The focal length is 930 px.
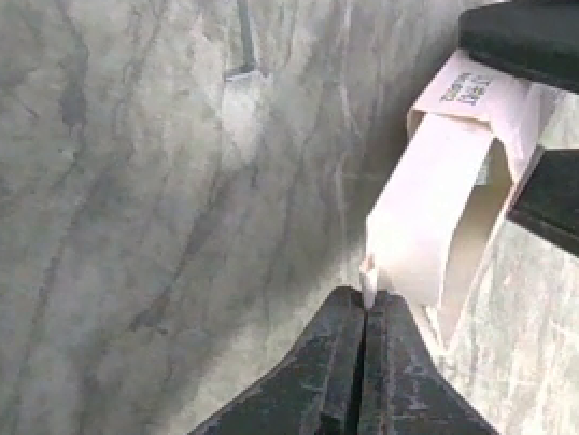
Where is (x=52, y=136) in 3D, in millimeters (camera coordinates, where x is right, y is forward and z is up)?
(-28, 118, 10)

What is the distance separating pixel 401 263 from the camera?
14.5 centimetres

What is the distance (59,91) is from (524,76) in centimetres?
9.3

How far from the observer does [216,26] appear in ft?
0.46

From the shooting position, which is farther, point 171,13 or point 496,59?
point 496,59

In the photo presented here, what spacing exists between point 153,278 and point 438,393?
0.171 feet

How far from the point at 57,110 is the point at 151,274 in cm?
2.9

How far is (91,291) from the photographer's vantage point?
126 mm

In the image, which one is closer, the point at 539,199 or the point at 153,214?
the point at 153,214

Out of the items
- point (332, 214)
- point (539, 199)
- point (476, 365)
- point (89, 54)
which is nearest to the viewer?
point (89, 54)

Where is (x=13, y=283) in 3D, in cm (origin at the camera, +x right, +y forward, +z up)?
(-3.3, 11.7, -0.8)

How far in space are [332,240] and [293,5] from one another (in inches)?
1.70

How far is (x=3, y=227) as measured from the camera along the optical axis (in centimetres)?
11.4

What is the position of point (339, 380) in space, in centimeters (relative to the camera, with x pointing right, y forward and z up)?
(0.6, 10.3, -1.8)

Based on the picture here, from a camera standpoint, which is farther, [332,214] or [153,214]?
[332,214]

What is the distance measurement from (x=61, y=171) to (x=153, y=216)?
0.02 m

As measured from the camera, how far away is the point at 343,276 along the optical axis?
6.91 inches

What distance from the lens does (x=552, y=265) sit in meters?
0.27

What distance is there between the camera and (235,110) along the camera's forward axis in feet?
0.47

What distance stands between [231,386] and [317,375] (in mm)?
51

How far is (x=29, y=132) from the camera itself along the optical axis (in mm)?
115

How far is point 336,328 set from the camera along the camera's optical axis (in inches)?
4.77

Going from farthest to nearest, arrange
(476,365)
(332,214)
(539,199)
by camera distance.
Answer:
1. (476,365)
2. (539,199)
3. (332,214)
